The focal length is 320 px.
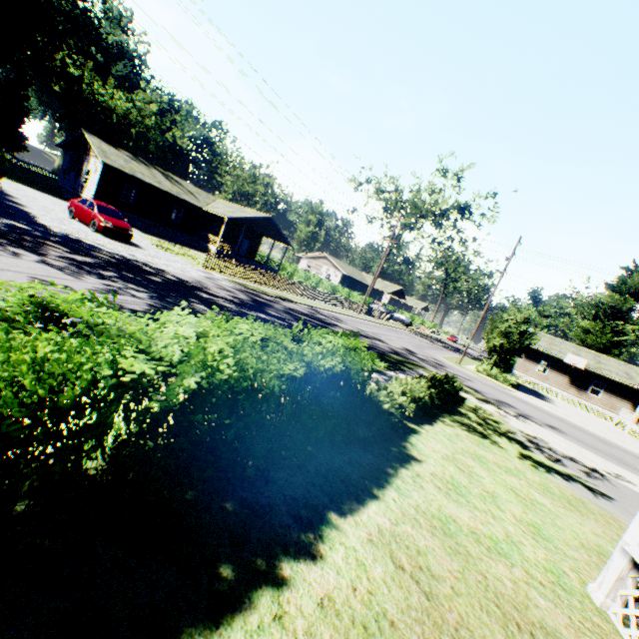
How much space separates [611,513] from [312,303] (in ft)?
75.0

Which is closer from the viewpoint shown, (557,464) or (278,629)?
(278,629)

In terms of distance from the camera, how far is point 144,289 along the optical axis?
10820 mm

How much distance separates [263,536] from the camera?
11.0ft

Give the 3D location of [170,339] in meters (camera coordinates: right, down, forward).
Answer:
(-1.30, 0.18, 2.78)

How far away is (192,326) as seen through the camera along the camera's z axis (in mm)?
3104

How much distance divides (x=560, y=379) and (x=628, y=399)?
5.71 m

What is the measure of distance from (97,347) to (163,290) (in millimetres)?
10516

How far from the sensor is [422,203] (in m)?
41.9

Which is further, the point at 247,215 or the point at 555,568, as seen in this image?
the point at 247,215

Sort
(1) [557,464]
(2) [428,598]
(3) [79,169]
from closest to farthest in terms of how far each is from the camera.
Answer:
(2) [428,598] → (1) [557,464] → (3) [79,169]

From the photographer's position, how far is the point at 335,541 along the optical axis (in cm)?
368

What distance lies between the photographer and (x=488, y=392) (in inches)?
773

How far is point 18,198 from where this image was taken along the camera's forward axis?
1920cm

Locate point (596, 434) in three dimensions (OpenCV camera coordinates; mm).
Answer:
(18143, 7551, 20922)

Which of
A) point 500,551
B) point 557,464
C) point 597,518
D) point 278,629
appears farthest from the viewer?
point 557,464

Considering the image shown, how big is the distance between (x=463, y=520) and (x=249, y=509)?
11.9 feet

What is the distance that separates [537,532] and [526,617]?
250 centimetres

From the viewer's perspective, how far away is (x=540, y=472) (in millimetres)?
8992

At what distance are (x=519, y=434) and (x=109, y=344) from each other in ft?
47.1

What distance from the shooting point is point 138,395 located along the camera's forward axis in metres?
2.53

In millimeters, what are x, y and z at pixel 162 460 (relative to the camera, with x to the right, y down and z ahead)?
(-1311, 1178, 2664)

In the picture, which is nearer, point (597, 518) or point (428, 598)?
point (428, 598)
